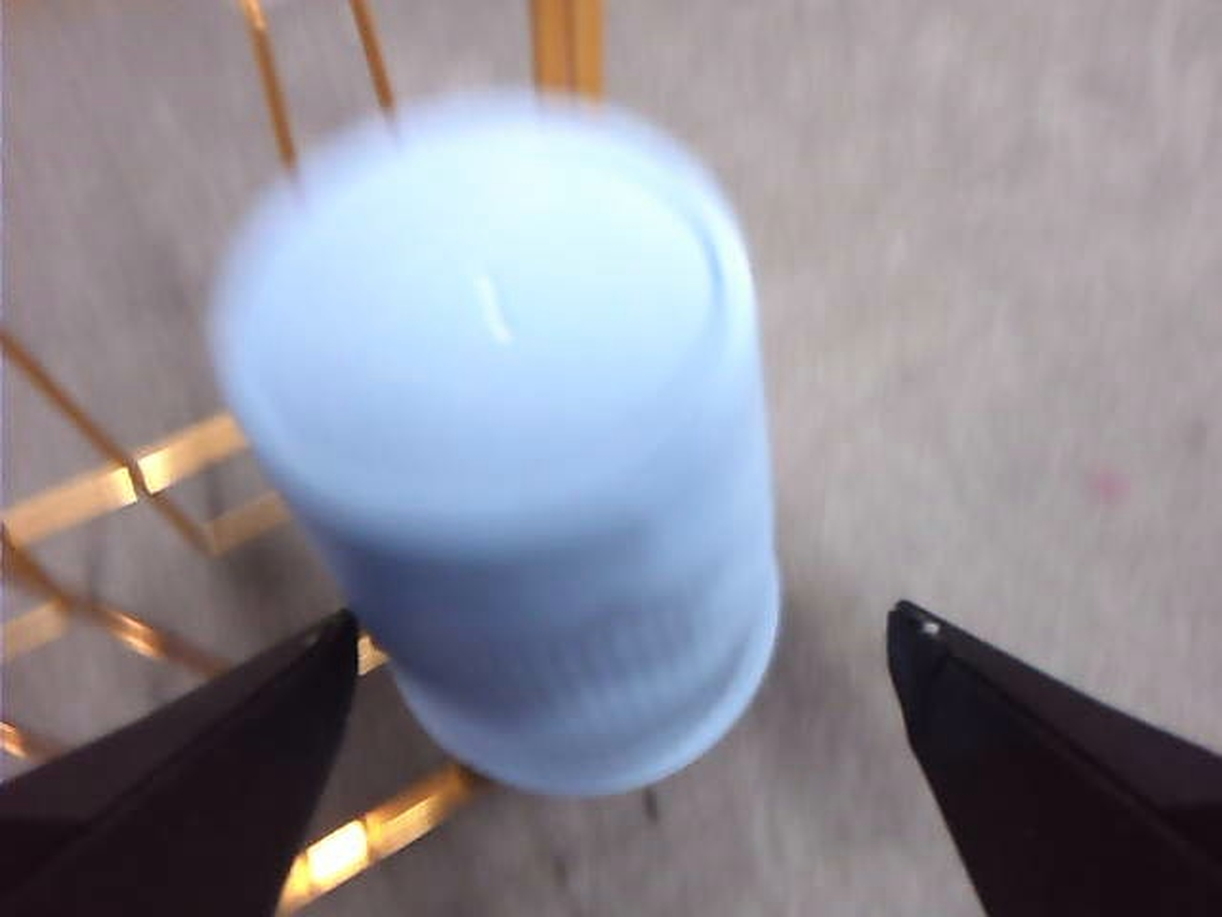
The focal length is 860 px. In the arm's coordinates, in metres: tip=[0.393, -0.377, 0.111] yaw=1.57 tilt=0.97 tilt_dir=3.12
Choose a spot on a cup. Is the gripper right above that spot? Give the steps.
Cup: at (518, 419)
Where the gripper would land: (624, 635)
Error right in the picture ≈ -0.011 m
Error up in the picture ≈ -0.004 m
Picture right, in the arm's axes = (cos(yaw), sin(yaw)) = (cos(1.57), sin(1.57)) = (0.001, 1.000)
Picture up, in the arm's axes = (-sin(yaw), cos(yaw)) = (-1.000, 0.001)
Move = error right · picture right + error up · picture up = -0.011 · (0.001, 1.000) + (-0.004) · (-1.000, 0.001) = (0.004, -0.011) m
Goal = tip + move = (0.393, -0.377) + (0.004, -0.011) = (0.397, -0.388) m
Length of the move = √(0.004² + (-0.011)²) = 0.012 m
Lined up (within 0.02 m)? 0.012 < 0.02, so yes
